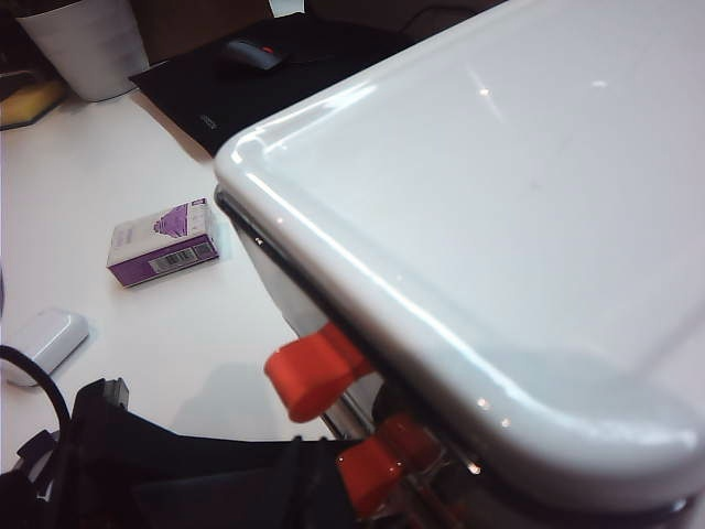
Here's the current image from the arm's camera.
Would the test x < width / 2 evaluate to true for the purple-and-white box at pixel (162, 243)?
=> yes
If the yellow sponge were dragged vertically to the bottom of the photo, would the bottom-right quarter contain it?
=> no
